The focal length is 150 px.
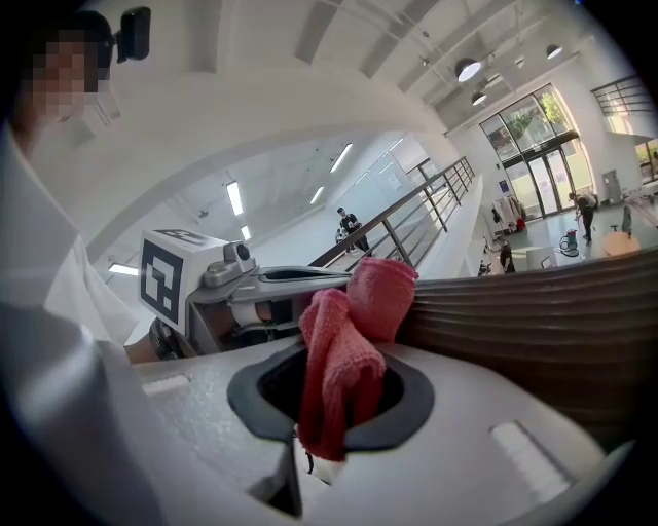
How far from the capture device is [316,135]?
4.666 feet

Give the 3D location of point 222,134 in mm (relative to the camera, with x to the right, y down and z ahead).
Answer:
(-907, -1014, 892)

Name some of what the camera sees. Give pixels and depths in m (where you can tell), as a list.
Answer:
- handrail (426, 187): 2.119 m
- cloth (345, 360)

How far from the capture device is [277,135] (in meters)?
1.110

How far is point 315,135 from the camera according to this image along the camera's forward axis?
1.418 metres

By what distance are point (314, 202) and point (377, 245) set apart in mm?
5667

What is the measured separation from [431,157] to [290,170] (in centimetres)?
398.7

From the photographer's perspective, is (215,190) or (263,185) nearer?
(215,190)

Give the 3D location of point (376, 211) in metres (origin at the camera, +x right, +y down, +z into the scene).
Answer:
(1.519, -1.727, 5.360)

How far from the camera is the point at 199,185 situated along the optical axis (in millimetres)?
2490

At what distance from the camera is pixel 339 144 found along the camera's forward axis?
4.375 metres

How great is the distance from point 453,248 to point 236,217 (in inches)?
225.37

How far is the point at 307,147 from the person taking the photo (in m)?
3.776

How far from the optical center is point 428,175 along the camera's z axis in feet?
20.310

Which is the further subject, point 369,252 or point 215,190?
point 215,190

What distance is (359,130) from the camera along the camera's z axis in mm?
1779

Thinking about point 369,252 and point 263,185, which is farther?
point 263,185

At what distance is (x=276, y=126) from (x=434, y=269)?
87.96 inches
